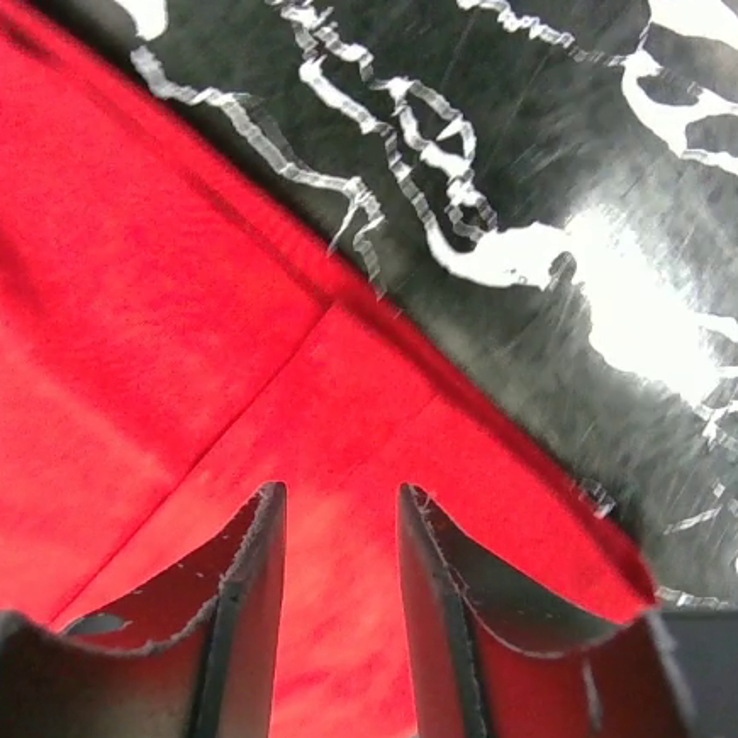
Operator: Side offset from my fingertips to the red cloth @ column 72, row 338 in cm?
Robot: left: 8.3 cm
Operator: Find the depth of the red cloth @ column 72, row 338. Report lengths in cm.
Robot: 20.5 cm
